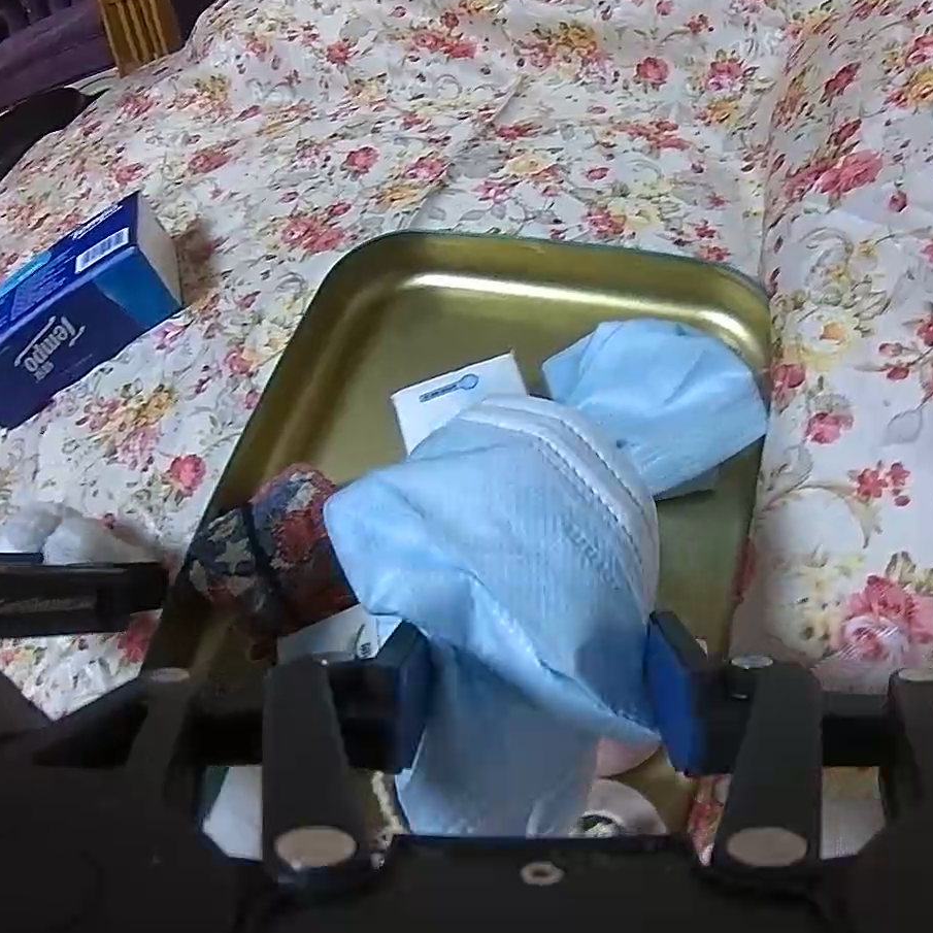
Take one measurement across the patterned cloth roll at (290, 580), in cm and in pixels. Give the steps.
True size ≈ 5.0 cm
Opposite edges: (243, 504), (316, 622)
Size in pixels = √((316 - 243)² + (622 - 504)²) = 139 px
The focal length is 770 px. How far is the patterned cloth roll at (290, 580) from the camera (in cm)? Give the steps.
Depth = focal length · true size / size in pixels = 770 · 5.0 / 139 = 27.7 cm
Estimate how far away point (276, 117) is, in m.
0.595
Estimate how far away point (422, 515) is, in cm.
13.1
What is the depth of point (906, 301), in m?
0.232
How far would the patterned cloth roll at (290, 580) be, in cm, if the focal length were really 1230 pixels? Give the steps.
Depth = focal length · true size / size in pixels = 1230 · 5.0 / 139 = 44.2 cm
